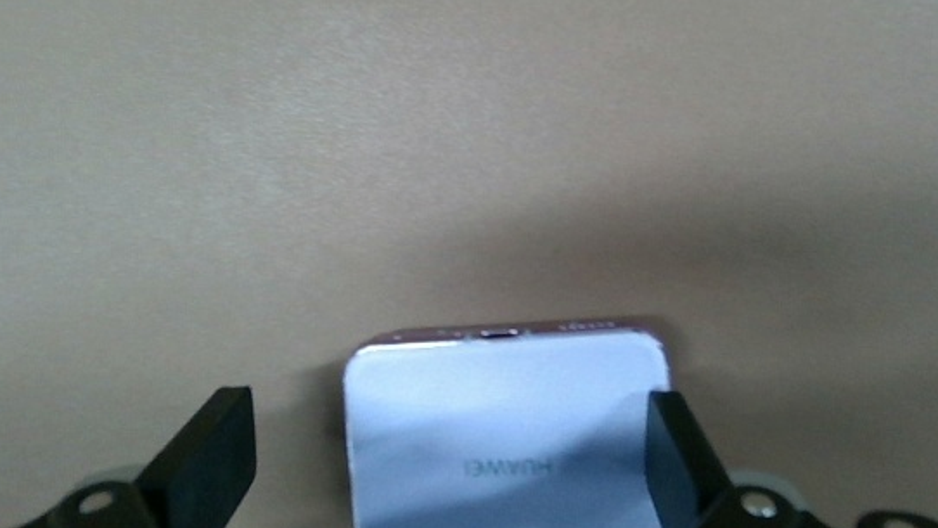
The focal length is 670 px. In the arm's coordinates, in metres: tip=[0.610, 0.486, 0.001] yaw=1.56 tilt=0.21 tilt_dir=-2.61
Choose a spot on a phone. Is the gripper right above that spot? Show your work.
Phone: pixel (507, 449)
Where the gripper would land: (458, 409)
Gap right in the picture ~ 0.013 m
Gap up in the picture ~ -0.005 m
Picture right, in the arm's axes = (cos(yaw), sin(yaw)) = (cos(1.56), sin(1.56)) = (0.011, 1.000)
Picture up, in the arm's axes = (-sin(yaw), cos(yaw)) = (-1.000, 0.011)
Move = gap right * picture right + gap up * picture up = 0.013 * (0.011, 1.000) + (-0.005) * (-1.000, 0.011) = (0.005, 0.013) m
New position = tip + move = (0.610, 0.486) + (0.005, 0.013) = (0.615, 0.499) m
Distance to move = sqrt(0.005**2 + 0.013**2) = 0.014 m
Lined up (within 0.02 m)? 0.014 < 0.02, so yes
